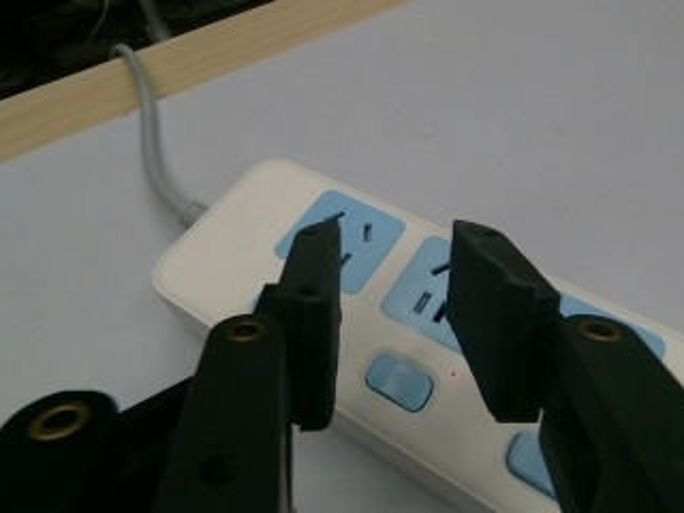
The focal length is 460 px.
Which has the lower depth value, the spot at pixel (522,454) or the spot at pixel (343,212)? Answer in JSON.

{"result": "spot at pixel (522,454)"}

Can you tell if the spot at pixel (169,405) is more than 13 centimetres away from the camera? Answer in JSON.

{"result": false}

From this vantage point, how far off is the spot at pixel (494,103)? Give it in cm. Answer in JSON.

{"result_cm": 23.2}

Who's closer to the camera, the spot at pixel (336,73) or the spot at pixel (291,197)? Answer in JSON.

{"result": "spot at pixel (291,197)"}

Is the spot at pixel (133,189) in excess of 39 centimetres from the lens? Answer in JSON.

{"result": false}

